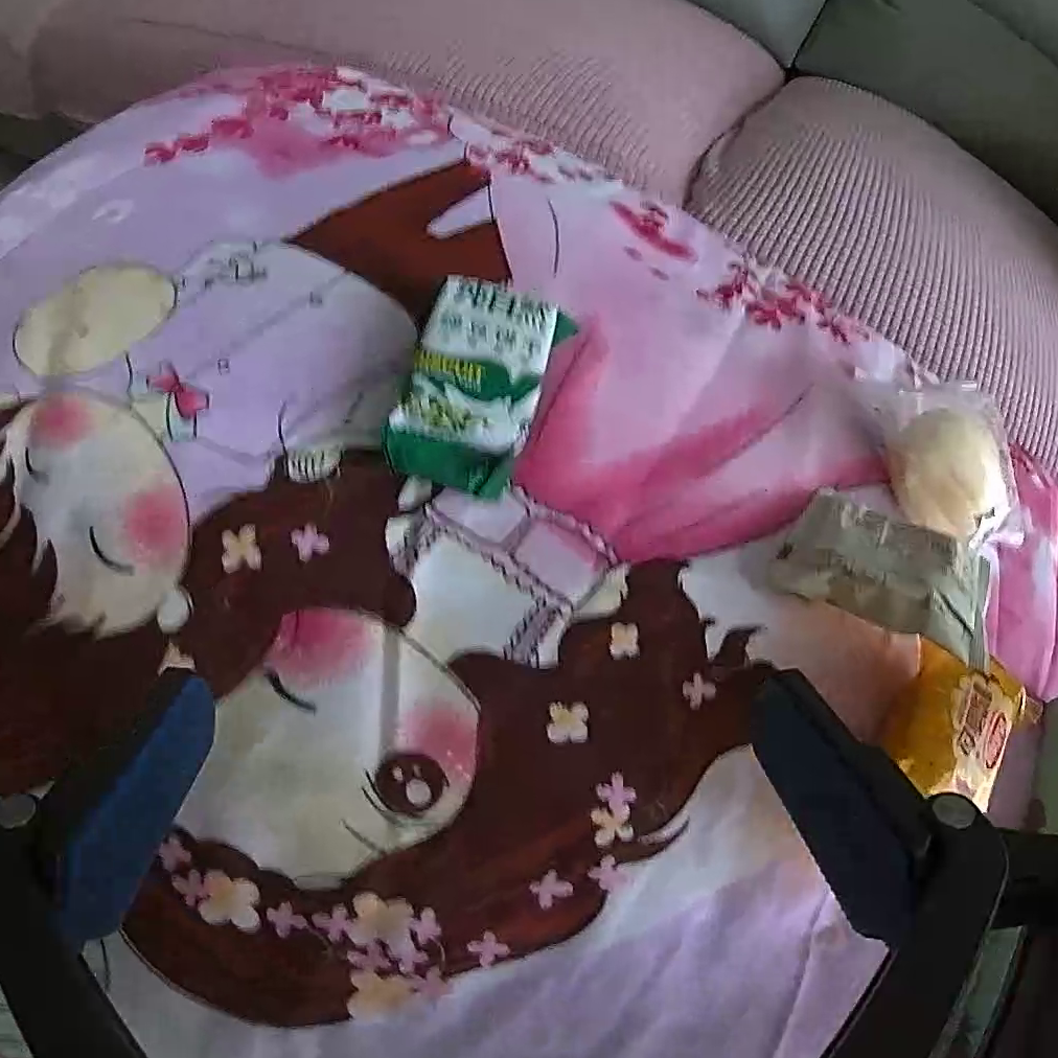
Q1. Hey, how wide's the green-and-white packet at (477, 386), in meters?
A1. 0.040 meters.

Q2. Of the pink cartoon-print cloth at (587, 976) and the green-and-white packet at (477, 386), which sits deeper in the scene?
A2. The green-and-white packet.

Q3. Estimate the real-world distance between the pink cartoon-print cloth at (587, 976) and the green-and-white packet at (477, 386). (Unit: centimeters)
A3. 17.7 centimeters.

